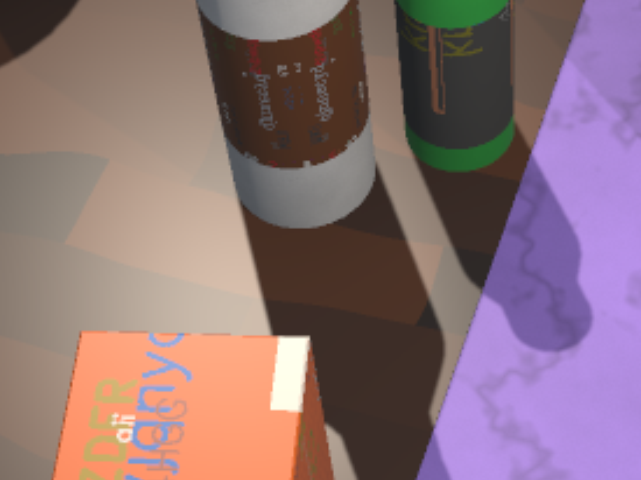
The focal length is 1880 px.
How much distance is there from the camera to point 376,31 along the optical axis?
0.834m

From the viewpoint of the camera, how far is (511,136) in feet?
2.589

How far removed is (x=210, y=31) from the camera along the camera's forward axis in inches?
27.38

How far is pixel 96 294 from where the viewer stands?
2.507 feet
